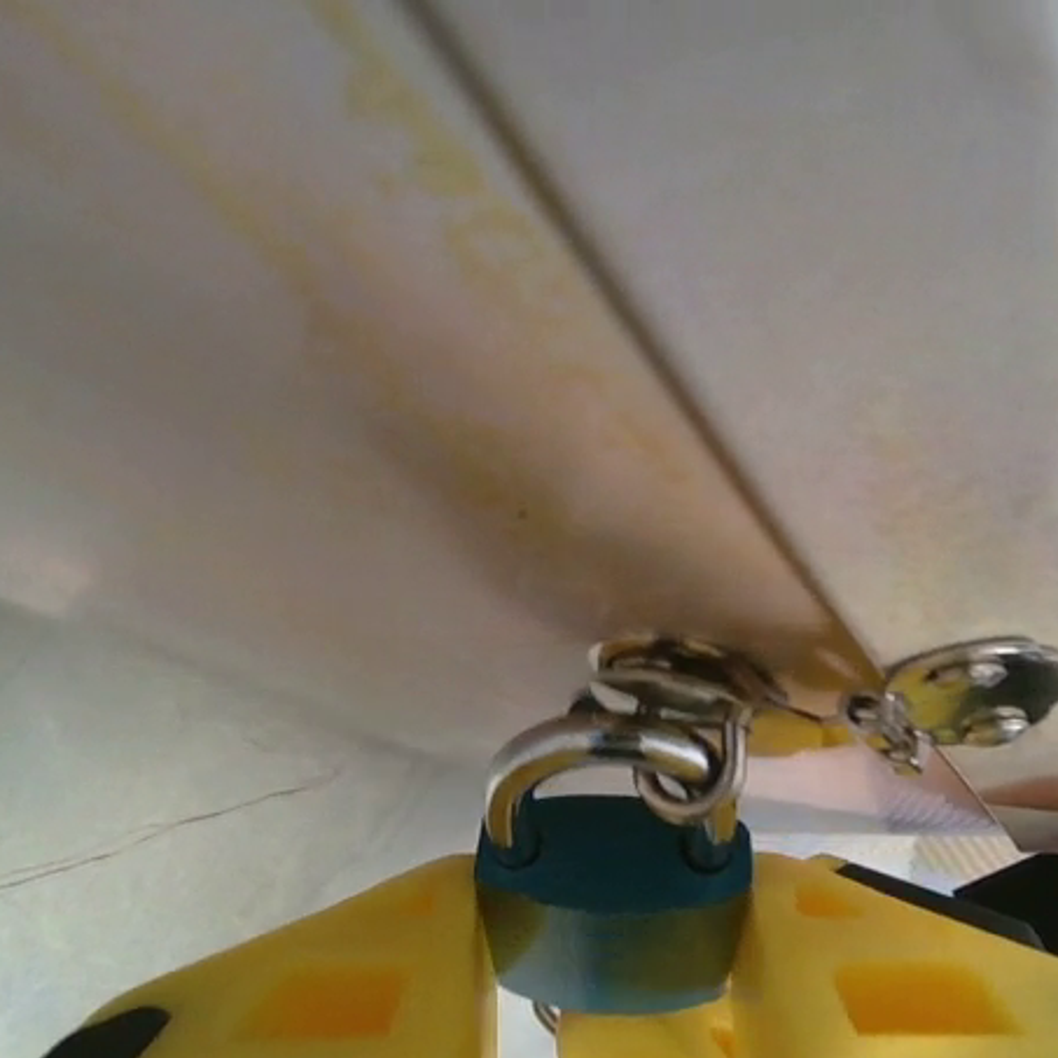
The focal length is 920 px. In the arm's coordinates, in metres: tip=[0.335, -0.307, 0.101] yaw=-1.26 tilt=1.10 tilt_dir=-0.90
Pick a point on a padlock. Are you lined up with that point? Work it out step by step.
Padlock: at (610, 905)
Where the gripper would land if it went straight down: (129, 777)
Gap right in the image ≈ -0.011 m, ignoring height (the point only appears right of the landing spot because of the viewpoint)
Gap up in the image ≈ 0.007 m, ignoring height (the point only appears below the landing spot because of the viewpoint)
Image right, in the arm's axes = (cos(yaw), sin(yaw)) = (cos(-1.26), sin(-1.26)) = (0.306, -0.952)
Image up, in the arm's axes = (-sin(yaw), cos(yaw)) = (0.952, 0.306)
Move = gap right * image right + gap up * image up = -0.011 * (0.306, -0.952) + 0.007 * (0.952, 0.306) = (0.003, 0.013) m
Goal = tip + move = (0.335, -0.307) + (0.003, 0.013) = (0.338, -0.294) m
Length of the move = sqrt(0.003^2 + 0.013^2) = 0.013 m
Lined up (within 0.02 m)? 0.013 < 0.02, so yes
